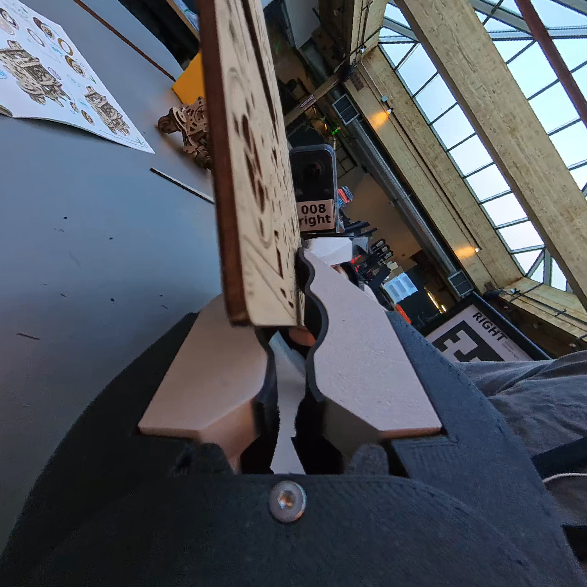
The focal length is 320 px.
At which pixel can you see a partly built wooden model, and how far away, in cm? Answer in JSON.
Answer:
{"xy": [189, 133], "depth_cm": 37.4}

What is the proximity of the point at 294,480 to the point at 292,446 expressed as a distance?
0.199 m

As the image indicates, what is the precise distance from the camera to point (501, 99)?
3.669m

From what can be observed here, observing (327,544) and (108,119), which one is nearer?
(327,544)

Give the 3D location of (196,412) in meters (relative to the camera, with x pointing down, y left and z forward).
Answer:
(0.025, 0.021, 0.069)

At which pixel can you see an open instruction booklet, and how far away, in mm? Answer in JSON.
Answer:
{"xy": [2, 48], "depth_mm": 194}

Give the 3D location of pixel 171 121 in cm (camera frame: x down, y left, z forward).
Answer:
(-20.3, 14.5, 36.5)

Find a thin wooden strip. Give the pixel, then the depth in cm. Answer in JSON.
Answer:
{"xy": [181, 184], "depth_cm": 32.9}

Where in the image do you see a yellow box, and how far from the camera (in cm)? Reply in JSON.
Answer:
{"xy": [191, 80], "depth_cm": 53.5}

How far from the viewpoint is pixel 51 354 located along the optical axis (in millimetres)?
125

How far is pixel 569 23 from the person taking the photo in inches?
174.41

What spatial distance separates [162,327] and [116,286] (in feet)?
0.112

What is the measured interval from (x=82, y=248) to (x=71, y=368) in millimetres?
71

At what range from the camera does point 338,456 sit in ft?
0.727

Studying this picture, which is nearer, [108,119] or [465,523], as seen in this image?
[465,523]

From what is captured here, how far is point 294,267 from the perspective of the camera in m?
0.124

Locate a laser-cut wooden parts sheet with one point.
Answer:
(246, 109)

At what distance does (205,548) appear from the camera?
47mm

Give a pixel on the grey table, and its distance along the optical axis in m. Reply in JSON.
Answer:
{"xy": [43, 271], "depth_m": 0.142}

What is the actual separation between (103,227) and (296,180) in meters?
0.171

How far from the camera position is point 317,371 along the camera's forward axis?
7.8cm

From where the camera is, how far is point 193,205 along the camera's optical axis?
0.334 meters
